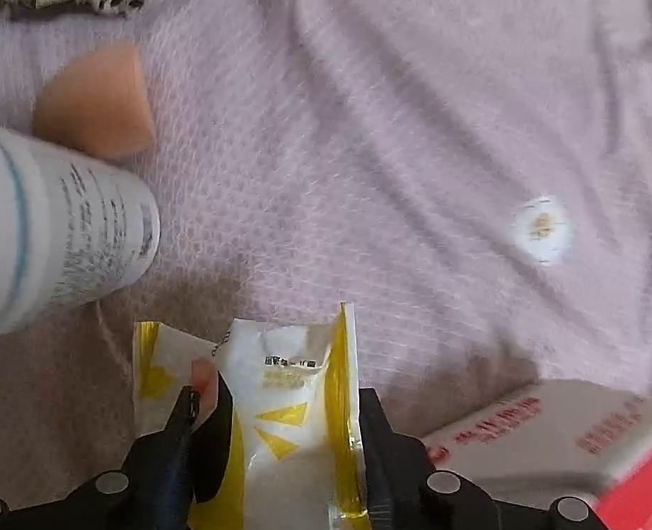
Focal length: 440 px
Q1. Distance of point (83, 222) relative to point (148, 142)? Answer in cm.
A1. 6

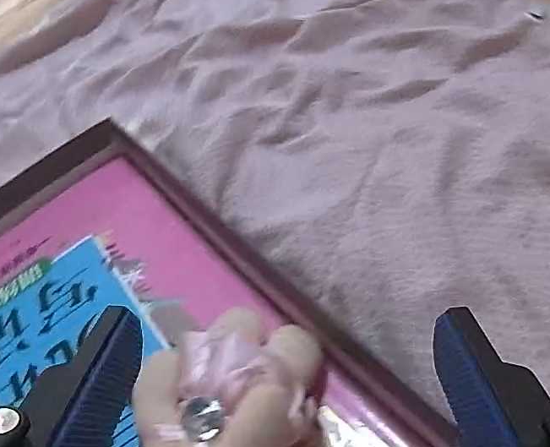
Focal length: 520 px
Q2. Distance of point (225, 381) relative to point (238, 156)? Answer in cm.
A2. 17

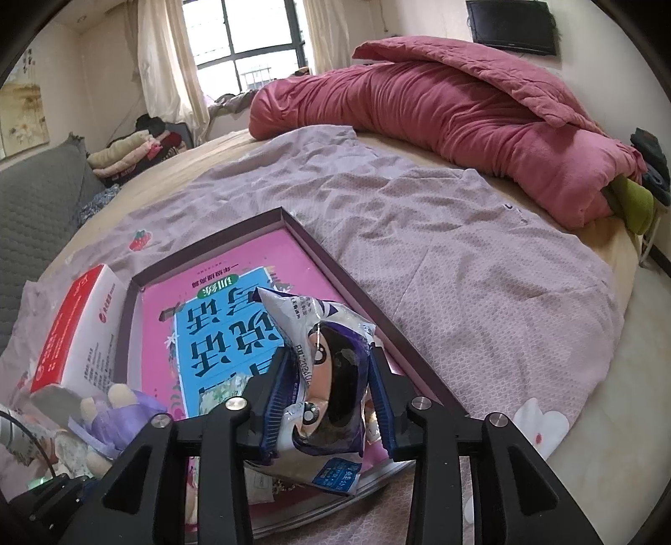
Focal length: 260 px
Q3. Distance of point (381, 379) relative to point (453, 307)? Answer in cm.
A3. 13

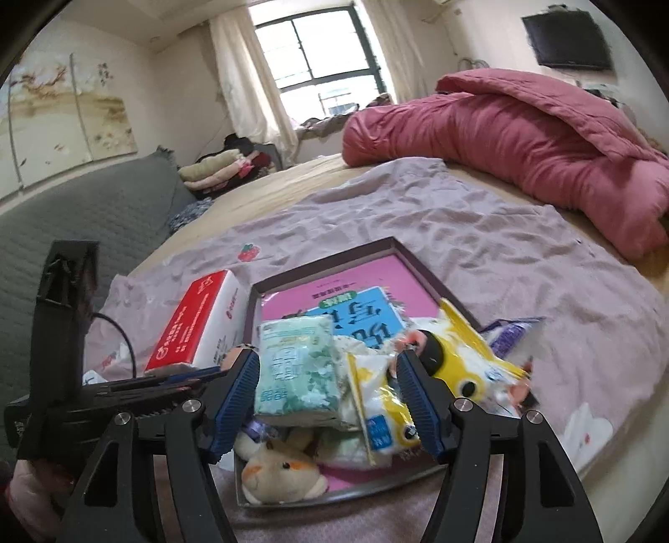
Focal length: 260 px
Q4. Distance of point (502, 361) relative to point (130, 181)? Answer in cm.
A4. 166

